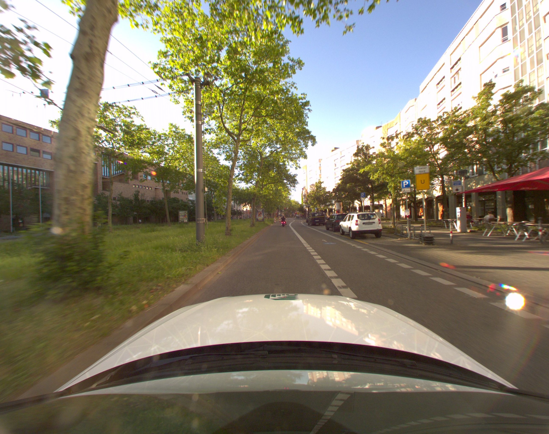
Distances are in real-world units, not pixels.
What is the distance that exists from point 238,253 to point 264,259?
5.16 feet

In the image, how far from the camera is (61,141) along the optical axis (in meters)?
3.32

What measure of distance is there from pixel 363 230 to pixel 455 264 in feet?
18.9

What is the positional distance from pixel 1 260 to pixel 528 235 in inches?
891

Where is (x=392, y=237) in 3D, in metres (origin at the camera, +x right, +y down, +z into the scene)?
(6.68, 1.26, 12.01)

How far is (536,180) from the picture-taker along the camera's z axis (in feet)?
33.3

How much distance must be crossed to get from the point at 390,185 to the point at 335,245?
7.13 m

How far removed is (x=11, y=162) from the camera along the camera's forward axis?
37638 mm

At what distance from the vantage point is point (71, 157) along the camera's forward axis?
3312 mm

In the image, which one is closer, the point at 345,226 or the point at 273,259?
the point at 273,259

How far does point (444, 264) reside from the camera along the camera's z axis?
5.91 meters

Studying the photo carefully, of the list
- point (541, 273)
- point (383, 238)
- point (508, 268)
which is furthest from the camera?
point (383, 238)

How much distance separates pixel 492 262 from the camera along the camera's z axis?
5.80 meters

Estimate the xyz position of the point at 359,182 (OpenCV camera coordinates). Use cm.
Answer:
(831, -339, 2100)

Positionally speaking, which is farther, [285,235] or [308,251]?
[285,235]

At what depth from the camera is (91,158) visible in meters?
3.51

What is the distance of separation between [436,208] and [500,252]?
2629 centimetres

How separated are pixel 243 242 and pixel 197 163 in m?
4.32

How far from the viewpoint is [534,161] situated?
12.6 m

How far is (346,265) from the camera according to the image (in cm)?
605

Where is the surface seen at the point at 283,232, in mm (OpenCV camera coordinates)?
(509, 1504, 19211)

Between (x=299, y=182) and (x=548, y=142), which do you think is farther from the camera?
(x=299, y=182)

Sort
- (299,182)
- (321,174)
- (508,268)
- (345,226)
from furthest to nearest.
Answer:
(321,174) > (299,182) > (345,226) > (508,268)
